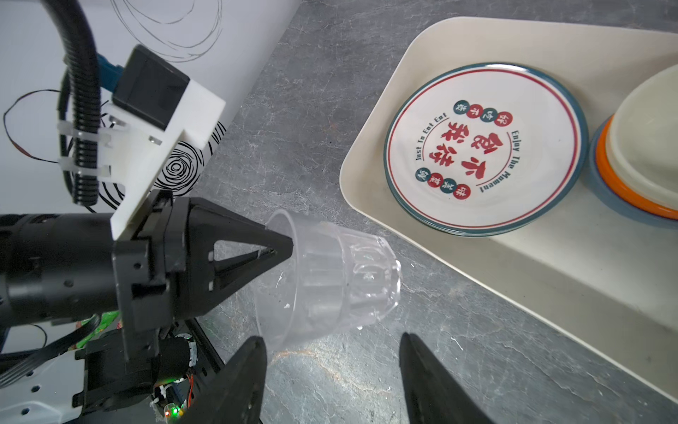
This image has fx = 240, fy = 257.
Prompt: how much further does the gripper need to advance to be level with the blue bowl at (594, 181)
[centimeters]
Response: 14.4 cm.

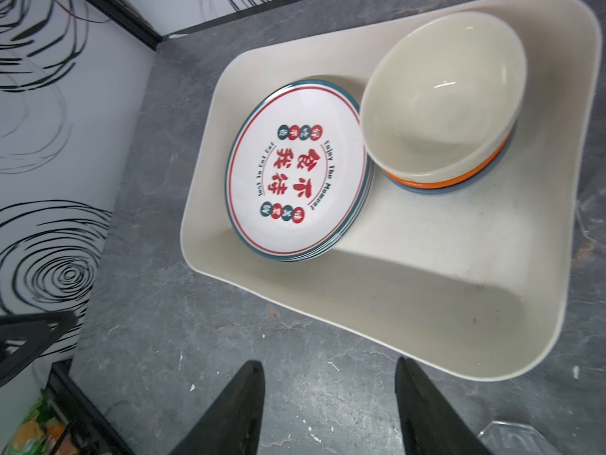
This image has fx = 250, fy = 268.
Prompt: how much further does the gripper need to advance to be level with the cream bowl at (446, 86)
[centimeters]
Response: 18.4 cm.

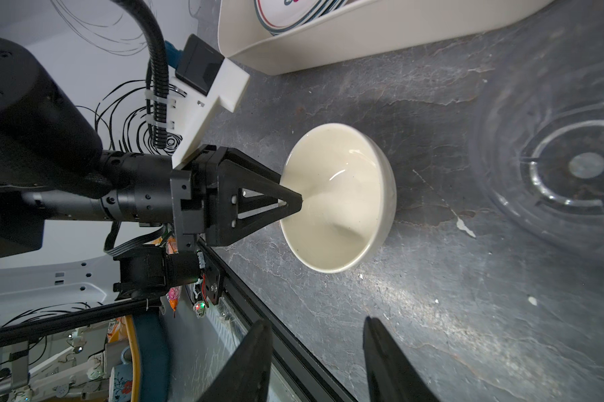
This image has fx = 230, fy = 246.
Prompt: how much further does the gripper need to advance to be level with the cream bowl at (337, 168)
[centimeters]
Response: 15.0 cm.

